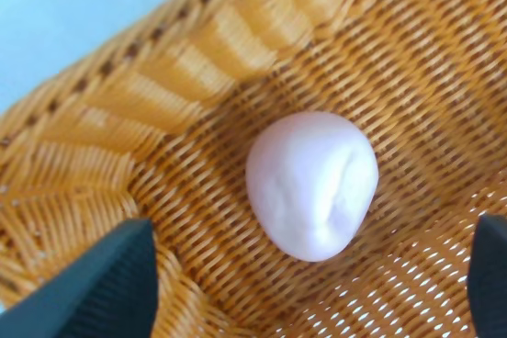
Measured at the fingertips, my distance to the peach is 114 millimeters.
